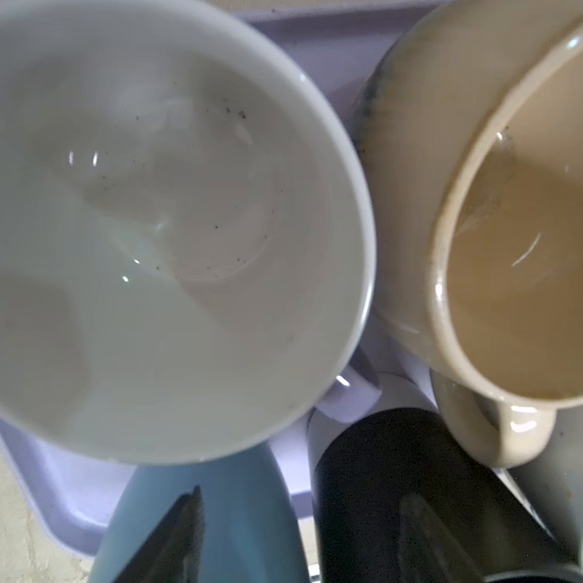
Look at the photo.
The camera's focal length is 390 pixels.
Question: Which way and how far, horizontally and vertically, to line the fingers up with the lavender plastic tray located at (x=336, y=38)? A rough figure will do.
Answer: 1 inch right, then 4 inches up

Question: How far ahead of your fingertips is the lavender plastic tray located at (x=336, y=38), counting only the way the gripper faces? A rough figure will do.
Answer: Roughly 4 inches

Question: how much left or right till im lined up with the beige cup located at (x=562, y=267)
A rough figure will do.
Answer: 3 inches right

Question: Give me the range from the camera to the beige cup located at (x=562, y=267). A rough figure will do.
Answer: Roughly 5 inches

